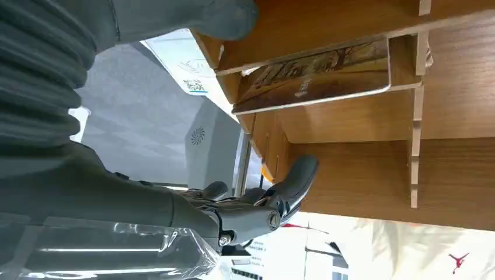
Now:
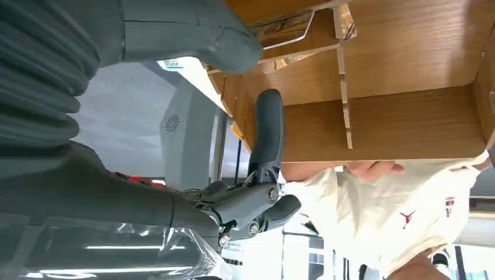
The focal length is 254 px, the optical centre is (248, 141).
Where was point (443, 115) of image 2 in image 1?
out of view
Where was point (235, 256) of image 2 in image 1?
[255, 271]
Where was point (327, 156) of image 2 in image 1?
[381, 213]
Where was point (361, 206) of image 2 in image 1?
[400, 241]
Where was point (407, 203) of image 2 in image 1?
[457, 244]
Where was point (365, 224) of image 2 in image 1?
[405, 262]
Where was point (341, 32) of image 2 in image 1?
[423, 66]
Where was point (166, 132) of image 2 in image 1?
[191, 144]
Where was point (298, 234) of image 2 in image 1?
[321, 252]
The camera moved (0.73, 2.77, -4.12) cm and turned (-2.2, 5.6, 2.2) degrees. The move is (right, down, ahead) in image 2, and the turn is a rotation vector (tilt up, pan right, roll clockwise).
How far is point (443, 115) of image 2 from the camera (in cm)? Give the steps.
Match in image 1: out of view, so can't triangulate
Depth ≈ 20.7 cm
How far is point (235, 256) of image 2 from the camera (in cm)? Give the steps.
Match in image 1: (255, 271)
Lens distortion: small
Without the rotation = (255, 271) rotated by (2.2, -5.6, -2.2) degrees = (235, 259)
Shift in y = 259 - 256 = 3 px, too small to triangulate
Depth ≈ 479.5 cm
